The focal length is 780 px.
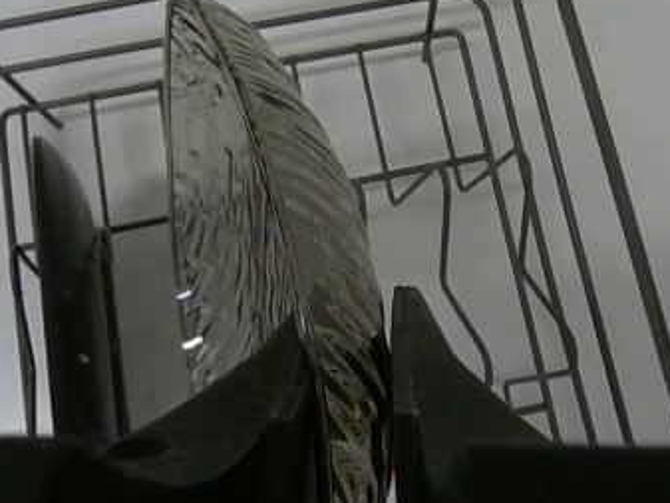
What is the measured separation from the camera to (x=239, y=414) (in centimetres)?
8.8

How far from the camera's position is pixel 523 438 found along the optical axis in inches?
3.06

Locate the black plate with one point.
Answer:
(70, 273)

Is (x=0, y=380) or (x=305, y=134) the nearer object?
(x=305, y=134)

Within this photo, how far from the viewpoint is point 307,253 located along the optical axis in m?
0.14

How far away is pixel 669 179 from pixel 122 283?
25.4 cm

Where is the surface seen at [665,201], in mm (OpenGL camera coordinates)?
(154, 23, -352)

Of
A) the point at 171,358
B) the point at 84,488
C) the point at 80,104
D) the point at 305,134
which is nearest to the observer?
the point at 84,488

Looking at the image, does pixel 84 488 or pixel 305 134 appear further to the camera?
pixel 305 134

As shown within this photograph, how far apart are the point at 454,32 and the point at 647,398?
0.618 ft

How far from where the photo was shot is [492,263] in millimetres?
350

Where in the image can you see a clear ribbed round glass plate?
(241, 191)

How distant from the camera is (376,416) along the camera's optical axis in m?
0.12

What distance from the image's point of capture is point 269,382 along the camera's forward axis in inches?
3.83

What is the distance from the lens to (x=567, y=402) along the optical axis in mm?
337

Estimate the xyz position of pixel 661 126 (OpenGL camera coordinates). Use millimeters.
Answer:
(155, 60, -358)

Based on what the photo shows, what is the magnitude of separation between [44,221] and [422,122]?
0.19 metres

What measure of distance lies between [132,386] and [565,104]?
0.770ft

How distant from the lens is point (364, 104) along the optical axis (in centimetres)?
36.5
